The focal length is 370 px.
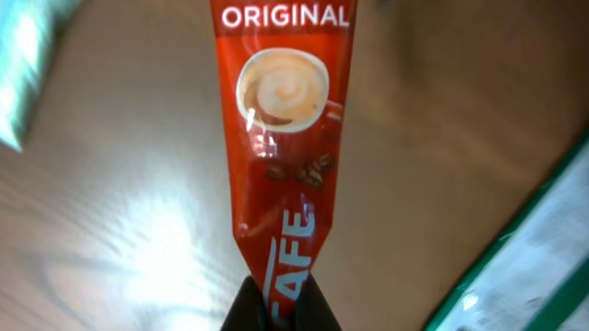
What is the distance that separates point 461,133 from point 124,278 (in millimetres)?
275

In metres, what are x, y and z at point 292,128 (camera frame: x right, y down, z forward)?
(-0.001, -0.008, 0.079)

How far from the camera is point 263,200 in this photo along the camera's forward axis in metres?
0.080

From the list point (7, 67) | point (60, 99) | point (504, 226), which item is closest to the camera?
point (7, 67)

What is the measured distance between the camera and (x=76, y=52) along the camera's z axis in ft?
0.818

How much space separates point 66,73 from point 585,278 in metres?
0.394

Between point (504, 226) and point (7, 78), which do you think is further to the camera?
point (504, 226)

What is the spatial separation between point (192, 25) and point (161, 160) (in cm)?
9.8

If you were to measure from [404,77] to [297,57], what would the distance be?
199 mm

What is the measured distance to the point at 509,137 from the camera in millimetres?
266

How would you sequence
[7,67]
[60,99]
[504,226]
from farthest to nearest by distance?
[504,226] > [60,99] > [7,67]

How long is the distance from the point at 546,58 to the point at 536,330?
0.630 ft

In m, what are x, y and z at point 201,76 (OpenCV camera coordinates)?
(-0.065, -0.063, 0.254)

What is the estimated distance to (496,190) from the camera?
0.894 ft

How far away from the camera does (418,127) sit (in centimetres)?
26.3

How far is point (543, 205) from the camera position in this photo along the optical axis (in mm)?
264

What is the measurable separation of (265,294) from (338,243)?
0.205 m

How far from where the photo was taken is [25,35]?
0.224m

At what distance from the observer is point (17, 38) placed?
22.5 cm

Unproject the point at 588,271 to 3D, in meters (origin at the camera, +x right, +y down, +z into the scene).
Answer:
(0.204, 0.074, 0.266)

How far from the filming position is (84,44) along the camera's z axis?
0.249 meters

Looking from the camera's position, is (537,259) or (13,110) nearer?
(13,110)

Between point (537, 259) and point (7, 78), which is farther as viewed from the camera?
point (537, 259)
